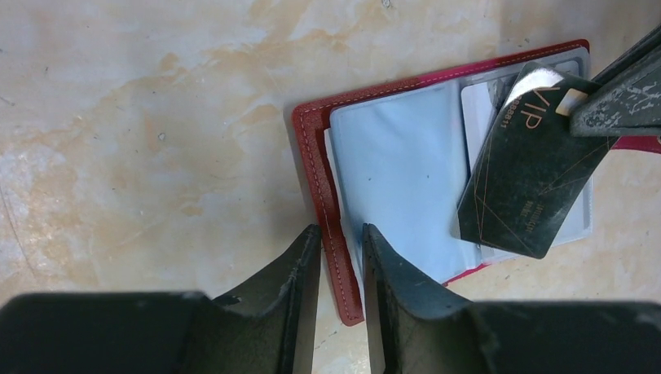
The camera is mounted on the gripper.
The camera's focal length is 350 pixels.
Along the camera's viewing axis, point (329, 60) is 14.1cm out.
Along the camera's viewing axis, point (129, 182) is 12.8cm out.
Along the camera's viewing axis, point (466, 226) is 16.8cm out.
Along the camera's viewing axis, point (619, 15) is 18.2cm out.
Along the camera's viewing axis, point (306, 59) is 13.8cm out.
